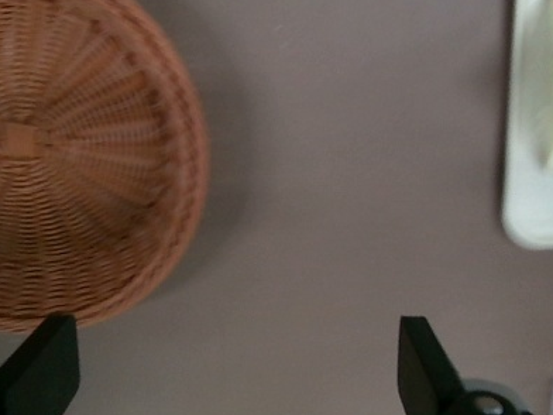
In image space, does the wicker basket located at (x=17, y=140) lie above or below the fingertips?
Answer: above
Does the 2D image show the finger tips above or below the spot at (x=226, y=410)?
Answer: above
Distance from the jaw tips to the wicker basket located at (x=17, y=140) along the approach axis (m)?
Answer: approx. 0.272m
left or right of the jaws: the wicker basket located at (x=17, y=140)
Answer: left
